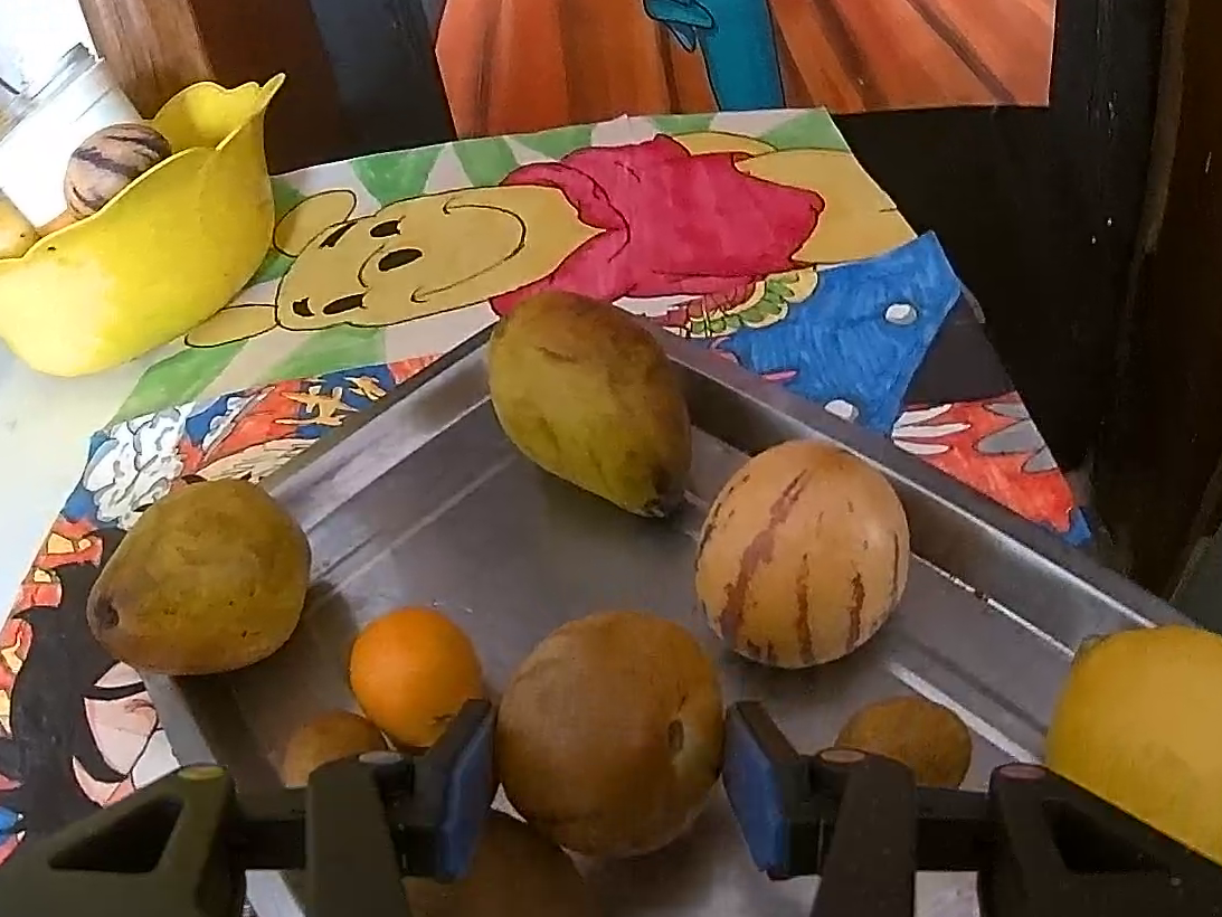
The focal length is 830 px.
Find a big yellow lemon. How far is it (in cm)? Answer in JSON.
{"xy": [1172, 721], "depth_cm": 11.8}
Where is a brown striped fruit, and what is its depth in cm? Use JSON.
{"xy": [805, 535], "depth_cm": 17.2}
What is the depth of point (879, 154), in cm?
72.5
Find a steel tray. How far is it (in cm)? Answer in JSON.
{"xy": [414, 504], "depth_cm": 26.5}
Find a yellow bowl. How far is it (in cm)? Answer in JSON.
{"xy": [129, 277], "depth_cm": 32.3}
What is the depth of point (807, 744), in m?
0.186
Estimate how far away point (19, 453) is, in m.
0.341
